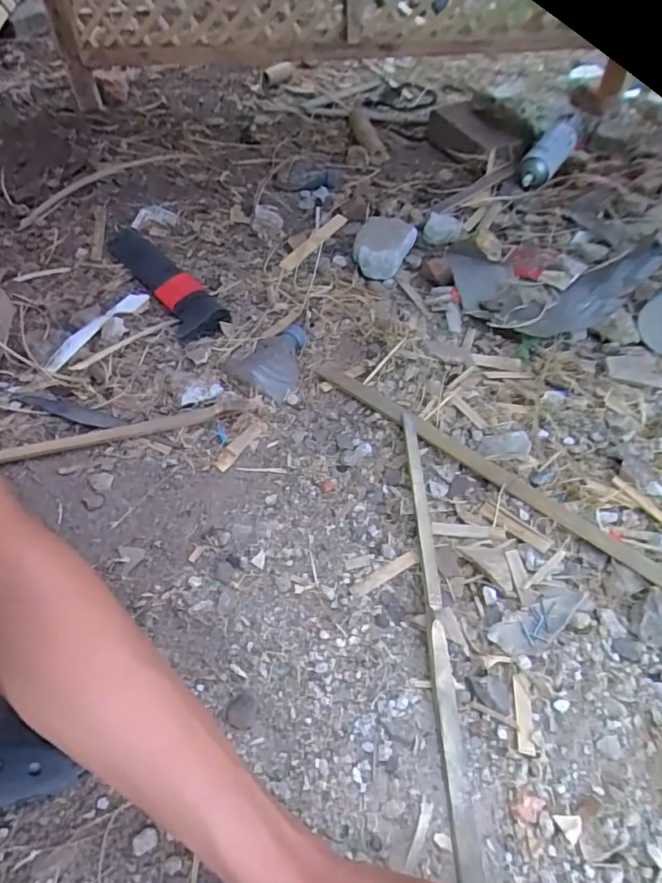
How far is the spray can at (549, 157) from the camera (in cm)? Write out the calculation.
Edges: (579, 119), (520, 186)
True span ≈ 17.7 cm
Span in the image = √((579 - 520)² + (186 - 119)²) = 89 px
Focal length ≈ 530 px
Depth = focal length · true span / span in the image = 530 · 17.7 / 89 = 105.4 cm
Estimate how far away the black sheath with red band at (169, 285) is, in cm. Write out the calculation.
Edges: (114, 233), (214, 334)
True span ≈ 21.2 cm
Span in the image = √((214 - 114)² + (334 - 233)²) = 142 px
Depth = focal length · true span / span in the image = 530 · 21.2 / 142 = 79.1 cm
